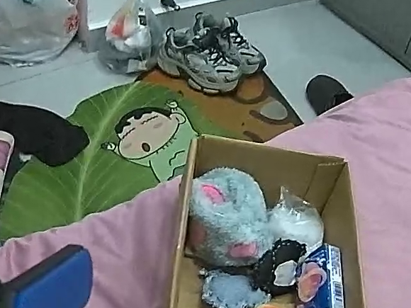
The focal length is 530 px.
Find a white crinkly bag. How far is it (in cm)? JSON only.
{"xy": [295, 218], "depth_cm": 51.0}
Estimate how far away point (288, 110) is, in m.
1.431
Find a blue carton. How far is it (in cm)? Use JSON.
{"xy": [325, 291], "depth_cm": 43.7}
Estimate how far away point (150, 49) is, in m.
1.401
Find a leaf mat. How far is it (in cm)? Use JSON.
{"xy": [101, 148], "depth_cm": 120.1}
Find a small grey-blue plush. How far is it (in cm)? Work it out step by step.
Location: (227, 291)
Edge pixels: (201, 289), (267, 301)
Apparent span = √((267 - 201)² + (301 - 289)²) = 67 px
True span ≈ 6.0 cm
Depth = focal length × true span / apparent span = 530 × 6.0 / 67 = 47.5 cm
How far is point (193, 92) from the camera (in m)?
1.414
